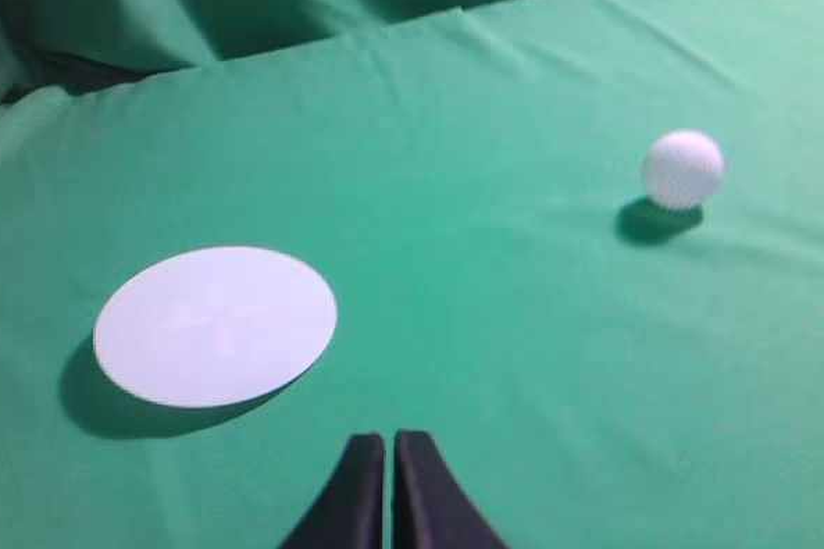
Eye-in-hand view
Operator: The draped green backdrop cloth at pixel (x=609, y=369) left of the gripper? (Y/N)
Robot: N
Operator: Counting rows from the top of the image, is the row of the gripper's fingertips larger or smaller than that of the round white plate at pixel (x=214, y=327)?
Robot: larger
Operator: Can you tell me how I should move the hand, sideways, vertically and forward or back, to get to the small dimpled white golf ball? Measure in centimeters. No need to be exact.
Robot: right by 15 cm, then up by 1 cm, then forward by 26 cm
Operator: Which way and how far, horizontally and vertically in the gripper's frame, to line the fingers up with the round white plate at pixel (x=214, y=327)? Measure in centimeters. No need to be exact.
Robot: left by 9 cm, then down by 6 cm
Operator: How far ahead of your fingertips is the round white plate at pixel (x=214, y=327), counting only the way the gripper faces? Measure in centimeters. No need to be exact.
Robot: 22 cm
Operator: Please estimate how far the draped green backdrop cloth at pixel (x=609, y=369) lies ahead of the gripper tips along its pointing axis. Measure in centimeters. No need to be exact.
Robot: 17 cm
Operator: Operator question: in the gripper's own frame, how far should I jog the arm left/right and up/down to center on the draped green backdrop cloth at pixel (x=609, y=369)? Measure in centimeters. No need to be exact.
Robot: right by 10 cm, then down by 6 cm
